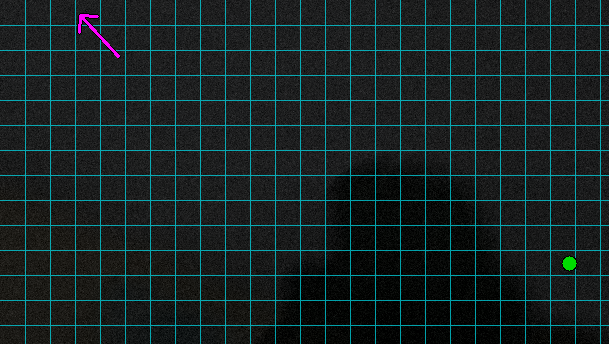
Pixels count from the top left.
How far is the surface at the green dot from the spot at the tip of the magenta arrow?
9.6 centimeters
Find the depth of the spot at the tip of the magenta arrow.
14.0 centimeters
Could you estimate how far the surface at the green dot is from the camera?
11.6 centimeters
